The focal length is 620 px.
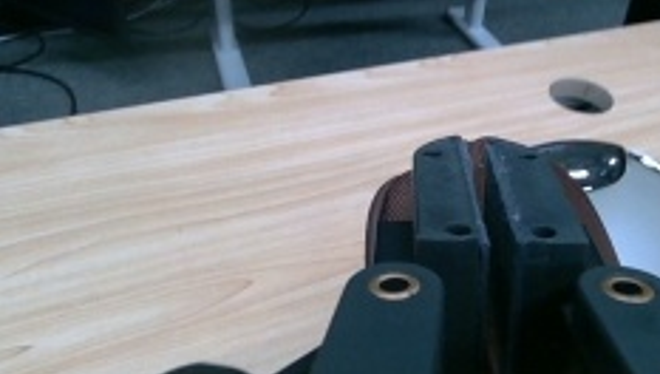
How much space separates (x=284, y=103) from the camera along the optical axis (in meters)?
0.44

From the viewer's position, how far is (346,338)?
0.06 m

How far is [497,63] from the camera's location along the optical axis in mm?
482

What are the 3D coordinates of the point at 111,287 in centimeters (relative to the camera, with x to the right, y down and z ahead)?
(-10.4, 4.8, 31.7)

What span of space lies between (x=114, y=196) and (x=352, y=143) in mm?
144

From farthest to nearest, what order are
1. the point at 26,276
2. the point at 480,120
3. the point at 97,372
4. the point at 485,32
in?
the point at 485,32 > the point at 480,120 > the point at 26,276 > the point at 97,372

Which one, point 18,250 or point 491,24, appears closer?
point 18,250

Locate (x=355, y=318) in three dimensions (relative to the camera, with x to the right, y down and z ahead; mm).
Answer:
(3, 14, 65)

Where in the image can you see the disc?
(397, 202)

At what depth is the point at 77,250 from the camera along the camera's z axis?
0.34m

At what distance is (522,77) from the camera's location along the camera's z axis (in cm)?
46.8

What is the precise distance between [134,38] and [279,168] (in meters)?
1.61

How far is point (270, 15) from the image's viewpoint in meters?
1.96

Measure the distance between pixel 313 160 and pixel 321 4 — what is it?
5.718ft

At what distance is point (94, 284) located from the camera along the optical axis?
0.32 m

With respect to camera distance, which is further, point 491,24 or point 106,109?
point 491,24

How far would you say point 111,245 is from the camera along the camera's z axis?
338 mm
